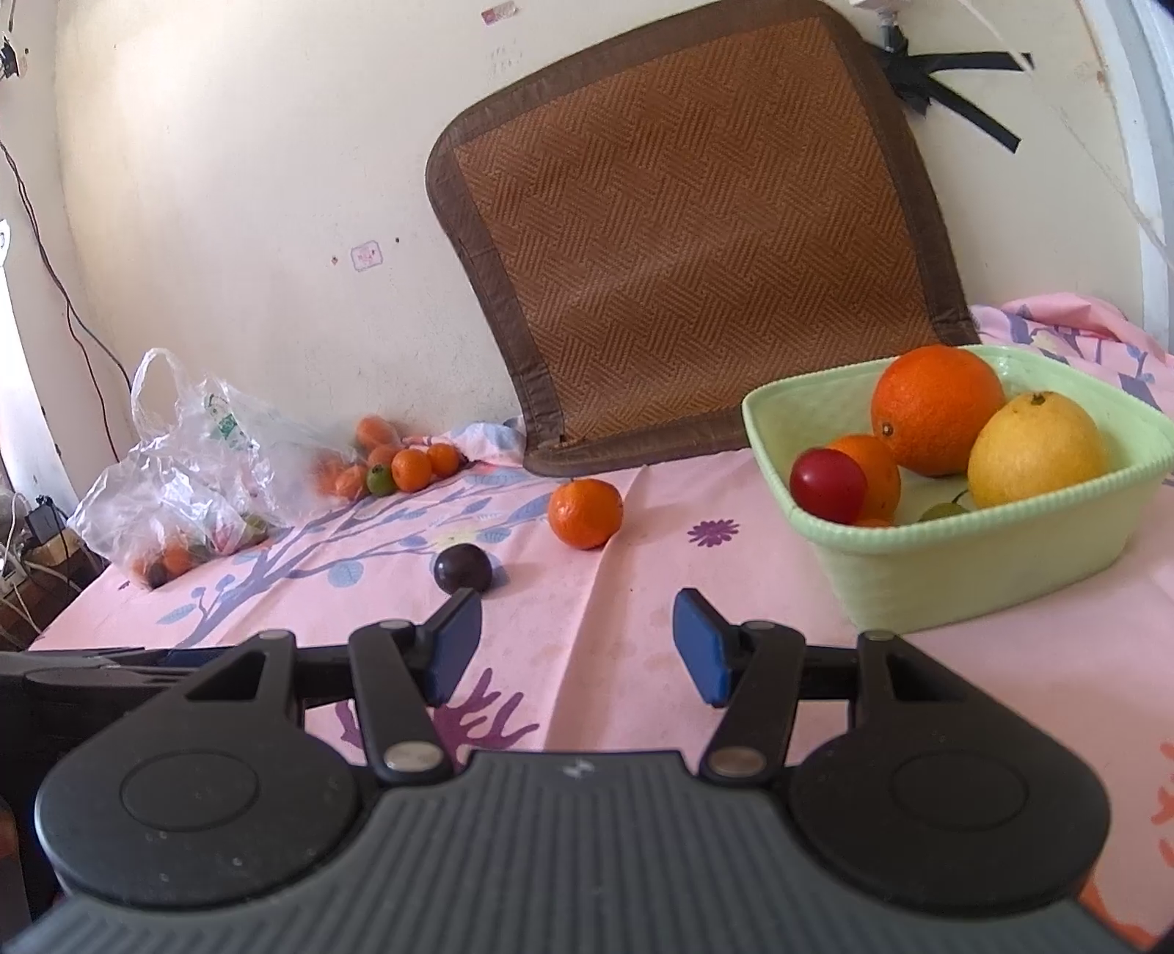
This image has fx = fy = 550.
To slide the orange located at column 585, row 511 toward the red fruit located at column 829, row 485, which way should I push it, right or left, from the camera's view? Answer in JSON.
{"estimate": "right"}
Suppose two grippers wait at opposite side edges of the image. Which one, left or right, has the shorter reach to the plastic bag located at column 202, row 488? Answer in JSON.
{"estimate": "left"}
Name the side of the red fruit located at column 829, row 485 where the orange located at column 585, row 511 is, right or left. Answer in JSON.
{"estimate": "left"}
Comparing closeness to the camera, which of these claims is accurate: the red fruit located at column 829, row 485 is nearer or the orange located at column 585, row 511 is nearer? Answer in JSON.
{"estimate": "the red fruit is nearer"}
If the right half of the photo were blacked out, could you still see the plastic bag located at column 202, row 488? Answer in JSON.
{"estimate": "yes"}
